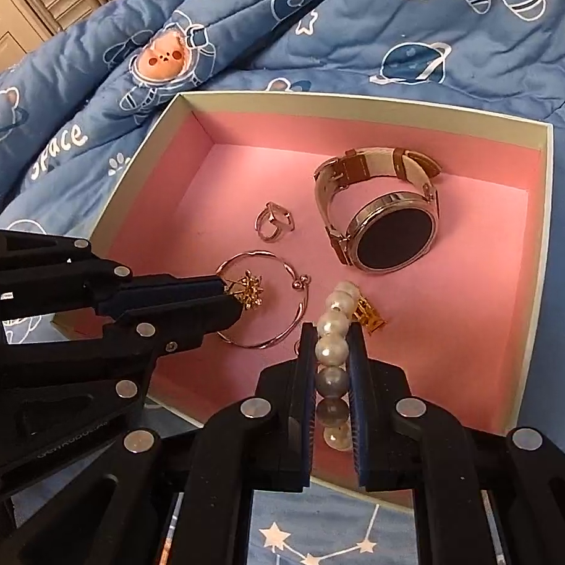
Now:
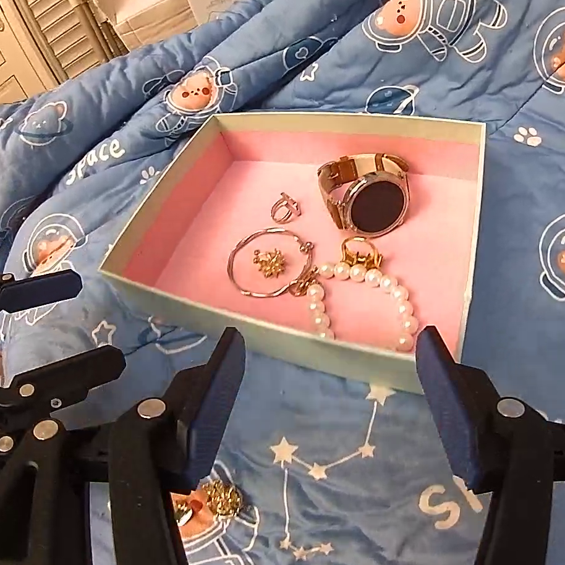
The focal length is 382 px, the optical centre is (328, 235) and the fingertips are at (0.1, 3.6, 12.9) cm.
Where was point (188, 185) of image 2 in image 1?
[159, 179]
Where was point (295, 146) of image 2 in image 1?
[288, 130]
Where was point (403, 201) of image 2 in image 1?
[430, 227]
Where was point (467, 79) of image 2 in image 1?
[517, 41]
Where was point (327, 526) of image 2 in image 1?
out of view
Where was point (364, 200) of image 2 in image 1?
[377, 236]
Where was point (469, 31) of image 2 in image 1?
out of view
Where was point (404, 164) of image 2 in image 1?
[433, 165]
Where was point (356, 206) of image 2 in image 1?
[366, 244]
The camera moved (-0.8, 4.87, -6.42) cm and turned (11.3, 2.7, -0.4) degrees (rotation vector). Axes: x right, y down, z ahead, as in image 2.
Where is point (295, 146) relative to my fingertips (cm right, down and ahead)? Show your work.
Same point in image 1: (288, 130)
Lens distortion: small
Corrected for the turn = (288, 130) rotated by (-11.3, -2.7, 0.4) degrees = (272, 207)
Disparity in y = 207 - 146 = 61 px
Pixels from centre = 207 - 235 = -28 px
Depth = (focal length · move down - pixels from centre · move ahead) / disparity = (382 · 4.87 - (-28) · (-6.42)) / 61 = (1860.34 - 179.76) / 61 = 1680.58 / 61 = 27.6 cm
Right of the camera ≈ -2.5 cm
Down from the camera ≈ -6.6 cm
Offset = (right, down, depth) - fingertips = (-2.5, -6.6, 27.6) - (0.1, 3.6, 12.9) = (-2.6, -10.2, 14.7) cm
Would the fingertips close on that exact spot? no
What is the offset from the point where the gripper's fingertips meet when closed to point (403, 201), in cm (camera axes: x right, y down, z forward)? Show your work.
Same point in image 1: (430, 227)
Lens distortion: small
Corrected for the turn = (430, 227) rotated by (-11.3, -2.7, 0.4) degrees = (412, 303)
Disparity in y = 303 - 201 = 102 px
Pixels from centre = 303 - 235 = 68 px
Depth = (focal length · move down - pixels from centre · move ahead) / disparity = (382 · 4.87 - 68 · (-6.42)) / 102 = (1860.34 - (-436.56)) / 102 = 2296.9 / 102 = 22.5 cm
Right of the camera = (x - centre x) · depth / focal length = (403 - 328) · 22.5 / 382 = 4.4 cm
Down from the camera = (y - centre y) · depth / focal length = (201 - 235) · 22.5 / 382 = -2.0 cm
Offset = (right, down, depth) - fingertips = (4.4, -2.0, 22.5) - (0.1, 3.6, 12.9) = (4.3, -5.6, 9.6) cm
Would the fingertips close on that exact spot? no
